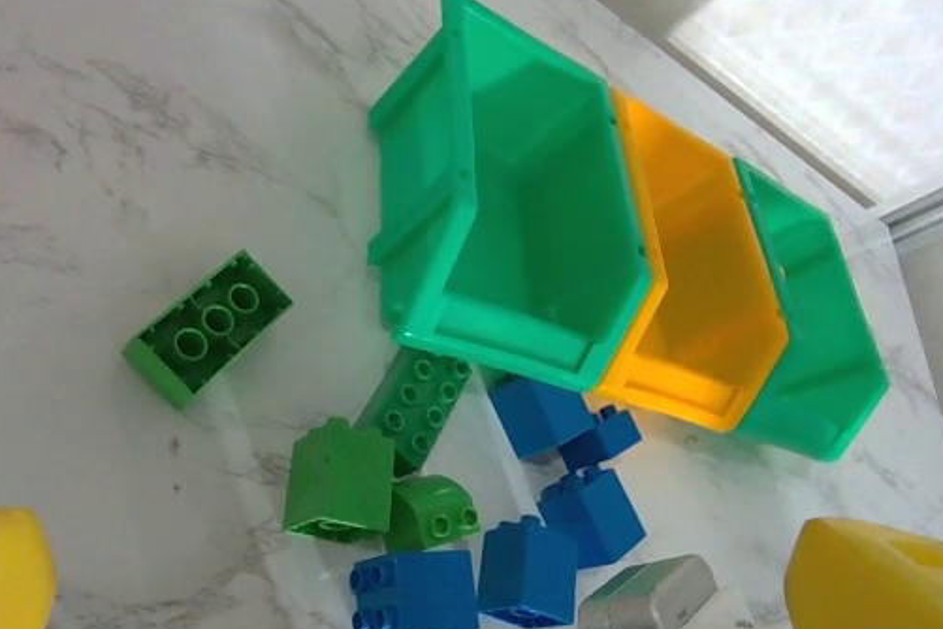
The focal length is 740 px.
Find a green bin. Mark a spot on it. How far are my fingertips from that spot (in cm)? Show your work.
Where the fingertips would meet: pixel (417, 550), depth ~ 9.5 cm
Green bin: pixel (511, 253), depth ~ 43.6 cm
Ahead = object depth - fingertip depth = 43.6 - 9.5 = 34.1 cm
Right of the fingertips ~ 5.9 cm
Down from the fingertips ~ -6.9 cm
Total distance = sqrt(ahead**2 + right**2 + down**2) = sqrt(34.1**2 + 5.9**2 + (-6.9)**2) = 35.3 cm
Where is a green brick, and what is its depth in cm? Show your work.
Pixel: (221, 315)
Edges: (150, 382), (264, 272)
Apparent span = sqrt((264 - 150)**2 + (382 - 272)**2) = 158 px
Physical span ~ 6.6 cm
Distance = focal length * physical span / apparent span = 740 * 6.6 / 158 = 30.9 cm
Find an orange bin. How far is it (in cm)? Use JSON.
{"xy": [706, 338], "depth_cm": 46.3}
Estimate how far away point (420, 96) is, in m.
0.376
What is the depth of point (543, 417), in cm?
36.7
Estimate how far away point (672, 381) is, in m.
0.403
